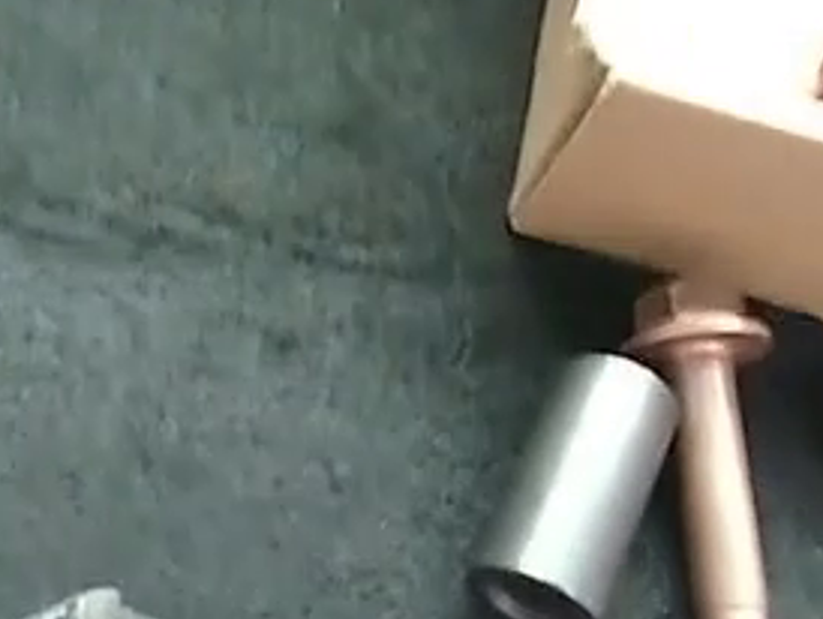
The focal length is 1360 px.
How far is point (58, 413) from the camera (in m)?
0.19
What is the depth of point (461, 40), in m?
0.23
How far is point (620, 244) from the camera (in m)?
0.20
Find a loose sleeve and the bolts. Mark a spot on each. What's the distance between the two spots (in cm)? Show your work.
Loose sleeve: at (578, 497), depth ≈ 17.6 cm
Bolts: at (734, 581), depth ≈ 18.2 cm
Offset across the image ≈ 2.5 cm
Depth offset = 18.2 - 17.6 = 0.6 cm
Total distance = sqrt(offset across the image^2 + depth offset^2) = sqrt(2.5^2 + 0.6^2) = 2.6 cm
